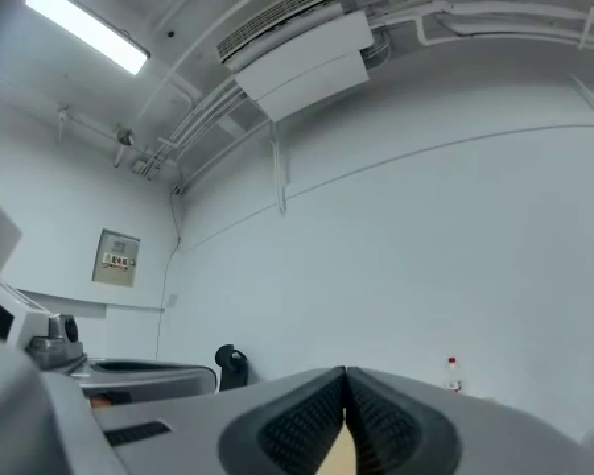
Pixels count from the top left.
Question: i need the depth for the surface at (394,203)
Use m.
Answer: around 1.06 m

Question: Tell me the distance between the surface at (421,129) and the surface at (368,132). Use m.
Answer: around 0.39 m

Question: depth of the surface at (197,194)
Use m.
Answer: around 2.67 m

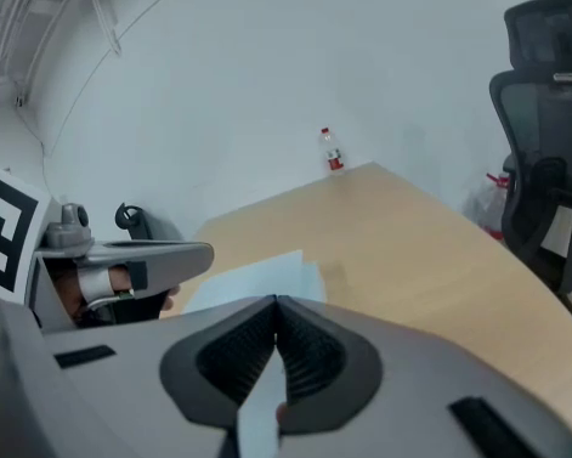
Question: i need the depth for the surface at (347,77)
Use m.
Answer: around 0.64 m

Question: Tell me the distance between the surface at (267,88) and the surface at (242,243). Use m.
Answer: around 0.71 m

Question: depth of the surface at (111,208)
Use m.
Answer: around 1.17 m

